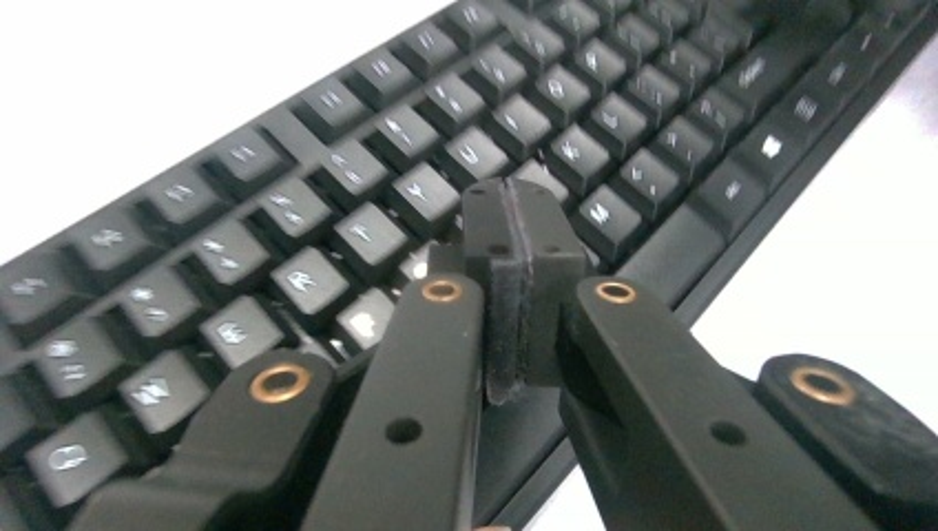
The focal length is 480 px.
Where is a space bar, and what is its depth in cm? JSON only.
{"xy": [684, 246], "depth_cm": 13.0}
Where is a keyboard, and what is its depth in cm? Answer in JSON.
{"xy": [153, 295], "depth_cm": 11.0}
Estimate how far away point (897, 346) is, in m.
0.14
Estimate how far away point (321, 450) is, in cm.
6.0
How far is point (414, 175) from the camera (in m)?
0.13
